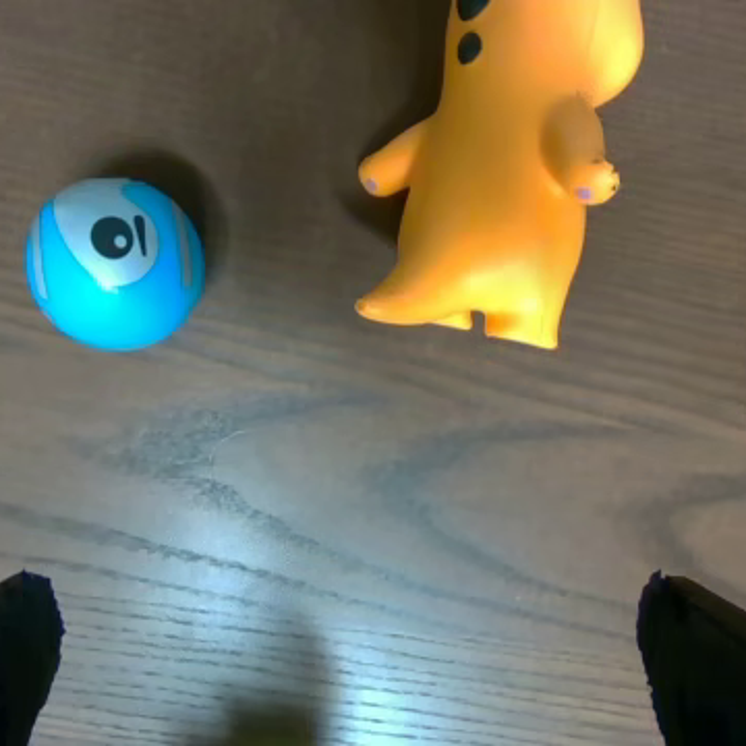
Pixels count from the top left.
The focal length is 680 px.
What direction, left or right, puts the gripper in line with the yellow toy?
Hmm, right.

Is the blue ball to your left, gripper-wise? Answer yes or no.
yes

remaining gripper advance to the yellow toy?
Approx. 5.7 in.

